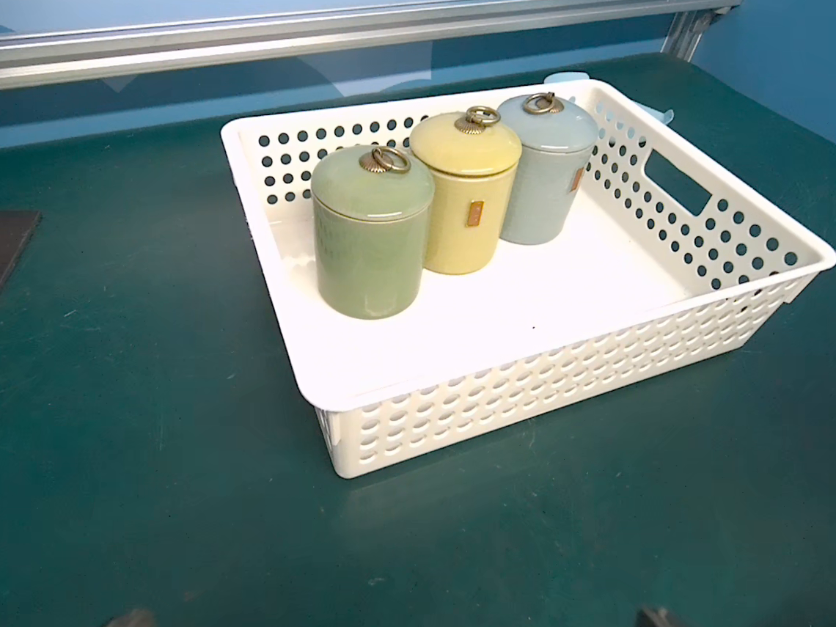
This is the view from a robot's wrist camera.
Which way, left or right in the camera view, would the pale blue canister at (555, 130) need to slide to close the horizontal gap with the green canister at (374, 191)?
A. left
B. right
A
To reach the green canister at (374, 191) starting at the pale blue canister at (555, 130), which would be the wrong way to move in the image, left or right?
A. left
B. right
B
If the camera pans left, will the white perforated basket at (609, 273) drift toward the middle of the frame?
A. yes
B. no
B
